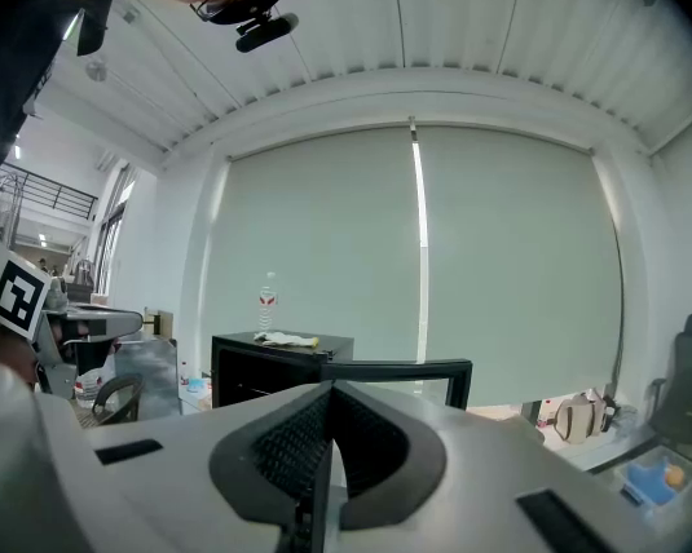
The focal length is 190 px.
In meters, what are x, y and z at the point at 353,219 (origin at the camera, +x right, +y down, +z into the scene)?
(0.054, -0.393, 1.300)

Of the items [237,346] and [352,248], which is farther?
[352,248]

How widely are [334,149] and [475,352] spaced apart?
178.6cm

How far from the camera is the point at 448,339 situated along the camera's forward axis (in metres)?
1.039

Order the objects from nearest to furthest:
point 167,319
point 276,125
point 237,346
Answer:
point 237,346 → point 167,319 → point 276,125

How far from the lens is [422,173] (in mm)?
1238

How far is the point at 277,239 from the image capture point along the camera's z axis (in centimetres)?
142.2

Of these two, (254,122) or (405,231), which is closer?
(405,231)

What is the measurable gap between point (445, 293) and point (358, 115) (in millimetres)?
1514

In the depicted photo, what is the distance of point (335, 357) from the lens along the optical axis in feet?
1.491

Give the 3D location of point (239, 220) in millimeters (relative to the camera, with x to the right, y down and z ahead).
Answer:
(-939, -515, 1565)

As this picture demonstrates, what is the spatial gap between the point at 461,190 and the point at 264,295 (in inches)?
52.71

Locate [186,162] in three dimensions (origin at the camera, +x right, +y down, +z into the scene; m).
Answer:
(-1.866, -1.409, 1.721)

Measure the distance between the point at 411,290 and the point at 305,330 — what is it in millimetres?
730

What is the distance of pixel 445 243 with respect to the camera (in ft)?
3.705

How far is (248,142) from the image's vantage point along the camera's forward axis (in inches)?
64.14

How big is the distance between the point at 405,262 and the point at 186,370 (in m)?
1.935

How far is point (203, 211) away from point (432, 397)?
7.110 feet

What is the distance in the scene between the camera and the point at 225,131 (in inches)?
59.98

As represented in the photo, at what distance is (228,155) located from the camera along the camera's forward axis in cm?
174.8

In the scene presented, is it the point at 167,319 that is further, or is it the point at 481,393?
the point at 167,319

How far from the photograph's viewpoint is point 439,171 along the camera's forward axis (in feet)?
3.972

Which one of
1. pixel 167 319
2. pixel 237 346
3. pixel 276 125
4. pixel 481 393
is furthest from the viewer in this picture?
pixel 276 125
